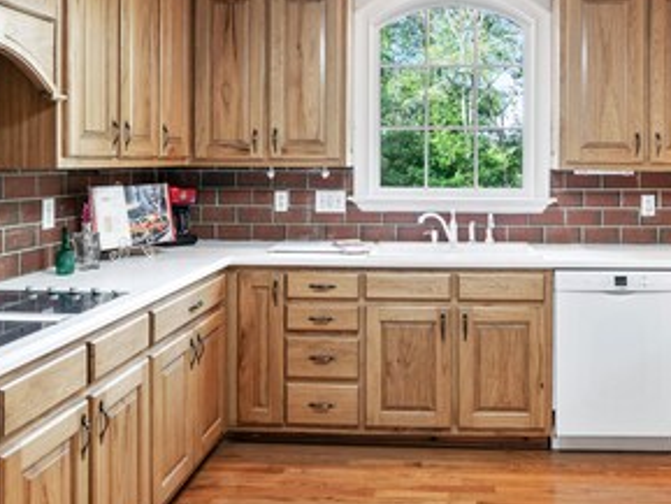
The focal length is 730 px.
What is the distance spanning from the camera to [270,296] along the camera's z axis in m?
3.46

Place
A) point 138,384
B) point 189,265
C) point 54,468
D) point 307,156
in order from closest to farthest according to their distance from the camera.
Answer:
point 54,468
point 138,384
point 189,265
point 307,156

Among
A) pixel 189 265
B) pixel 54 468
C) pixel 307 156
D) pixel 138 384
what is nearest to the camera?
pixel 54 468

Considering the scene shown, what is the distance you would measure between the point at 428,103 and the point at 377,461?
6.19 feet

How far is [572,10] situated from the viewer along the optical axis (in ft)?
11.0

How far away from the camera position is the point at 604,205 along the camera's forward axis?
3.78 meters

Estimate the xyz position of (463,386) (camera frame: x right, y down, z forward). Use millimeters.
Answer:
(598, 606, 3376)

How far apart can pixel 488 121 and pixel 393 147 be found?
55 centimetres

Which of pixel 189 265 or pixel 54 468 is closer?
pixel 54 468

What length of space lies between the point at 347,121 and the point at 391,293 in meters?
0.90

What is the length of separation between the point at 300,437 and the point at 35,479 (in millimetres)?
1801

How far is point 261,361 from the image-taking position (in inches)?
138

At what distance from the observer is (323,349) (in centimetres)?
346

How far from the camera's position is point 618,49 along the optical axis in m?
3.35

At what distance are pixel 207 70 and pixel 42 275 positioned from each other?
1.29m

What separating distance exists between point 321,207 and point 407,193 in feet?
1.57

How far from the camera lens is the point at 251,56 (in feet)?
11.8

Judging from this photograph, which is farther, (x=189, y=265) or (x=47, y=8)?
(x=189, y=265)

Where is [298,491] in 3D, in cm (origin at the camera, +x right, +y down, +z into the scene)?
(-13, 95, 310)

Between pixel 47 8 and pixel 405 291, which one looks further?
pixel 405 291

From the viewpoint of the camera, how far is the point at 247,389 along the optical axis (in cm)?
352

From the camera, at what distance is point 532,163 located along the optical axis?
385 centimetres

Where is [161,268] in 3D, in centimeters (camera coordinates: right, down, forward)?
(-68, 5, 304)
